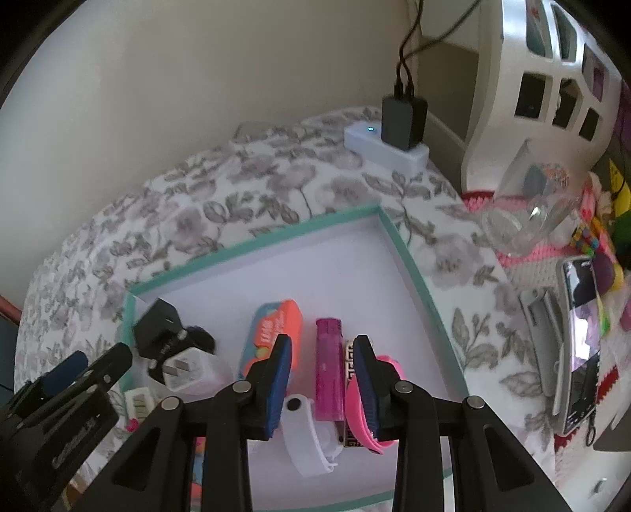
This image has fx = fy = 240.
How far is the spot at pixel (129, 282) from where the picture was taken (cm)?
I'd say 25.6 centimetres.
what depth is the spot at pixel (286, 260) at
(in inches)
The spot at pixel (286, 260) sits about 9.2 inches away.
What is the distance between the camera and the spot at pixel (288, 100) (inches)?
Roughly 14.6 inches from the viewpoint.
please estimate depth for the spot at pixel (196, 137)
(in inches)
It's about 15.2 inches away.
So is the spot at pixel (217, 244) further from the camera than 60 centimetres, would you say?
No
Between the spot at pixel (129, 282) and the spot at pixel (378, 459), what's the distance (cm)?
Roughly 34.9 centimetres in a straight line.
